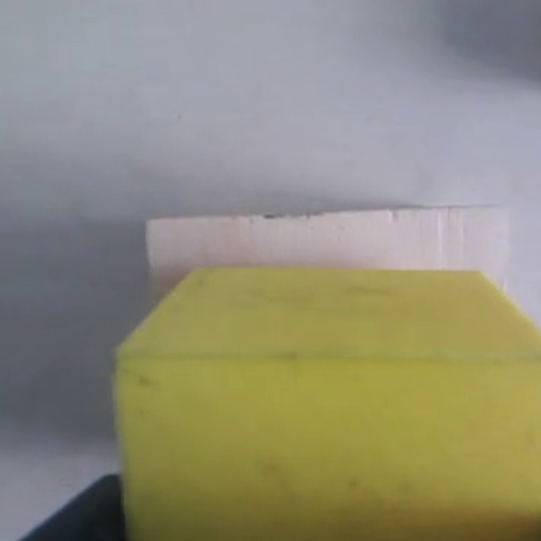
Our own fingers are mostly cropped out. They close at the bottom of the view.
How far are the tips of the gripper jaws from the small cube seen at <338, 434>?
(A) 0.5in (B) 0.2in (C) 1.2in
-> (C)
